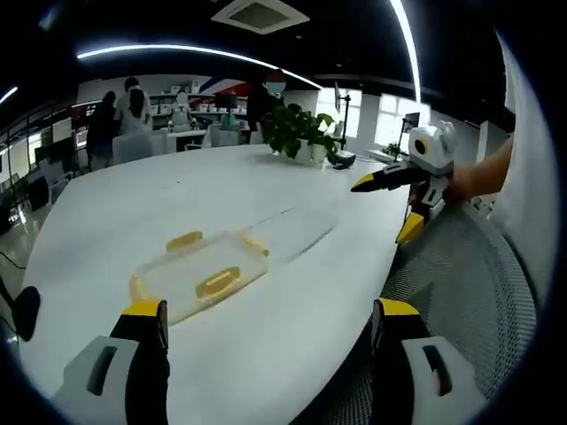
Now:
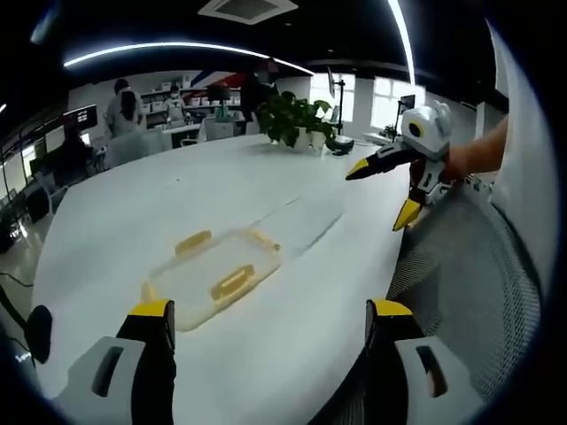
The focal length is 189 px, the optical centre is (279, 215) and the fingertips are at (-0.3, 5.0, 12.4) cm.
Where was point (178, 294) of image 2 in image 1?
[164, 290]
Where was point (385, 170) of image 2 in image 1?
[391, 187]
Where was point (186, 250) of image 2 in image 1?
[177, 248]
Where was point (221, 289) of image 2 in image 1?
[205, 287]
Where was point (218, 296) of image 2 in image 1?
[202, 294]
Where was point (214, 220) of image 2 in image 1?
[209, 222]
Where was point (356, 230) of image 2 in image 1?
[351, 241]
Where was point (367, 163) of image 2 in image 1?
[372, 177]
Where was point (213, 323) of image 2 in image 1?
[197, 319]
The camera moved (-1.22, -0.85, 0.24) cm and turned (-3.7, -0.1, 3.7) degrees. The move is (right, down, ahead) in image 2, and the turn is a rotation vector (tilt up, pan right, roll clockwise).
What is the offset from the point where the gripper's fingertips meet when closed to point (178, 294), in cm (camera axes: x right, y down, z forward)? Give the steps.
In image 1: (164, 290)
Lens distortion: too large to triangulate
Depth by eye ≈ 19.6 cm
Right of the camera ≈ -12.7 cm
Down from the camera ≈ 10.0 cm
From the fingertips = (right, down, depth) - fingertips = (-12.7, 10.0, 19.6) - (-0.3, 5.0, 12.4) = (-12.4, 5.0, 7.2) cm
Between the fingers? no
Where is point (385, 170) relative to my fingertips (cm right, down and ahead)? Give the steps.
In image 1: (391, 187)
Lens distortion: too large to triangulate
Depth by eye ≈ 27.5 cm
Right of the camera ≈ 18.0 cm
Down from the camera ≈ -7.5 cm
From the fingertips = (right, down, depth) - fingertips = (18.0, -7.5, 27.5) - (-0.3, 5.0, 12.4) = (18.3, -12.5, 15.1) cm
Between the fingers? no
